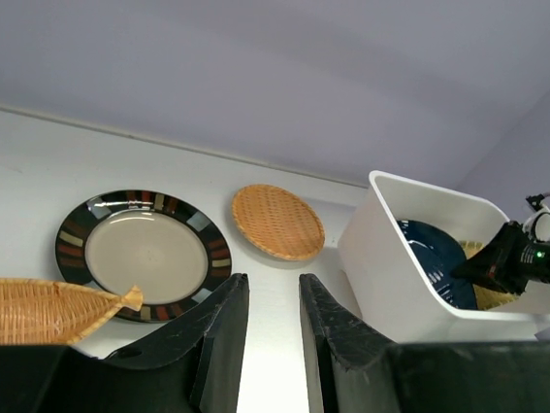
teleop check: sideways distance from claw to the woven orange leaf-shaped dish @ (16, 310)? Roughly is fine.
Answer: 27 centimetres to the left or so.
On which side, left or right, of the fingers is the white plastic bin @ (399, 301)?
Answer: Right, that's it.
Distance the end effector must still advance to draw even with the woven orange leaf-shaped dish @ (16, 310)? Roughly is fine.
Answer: Looks like 10 centimetres.
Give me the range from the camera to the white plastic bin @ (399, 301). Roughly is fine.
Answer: The camera is 51 centimetres from the white plastic bin @ (399, 301).
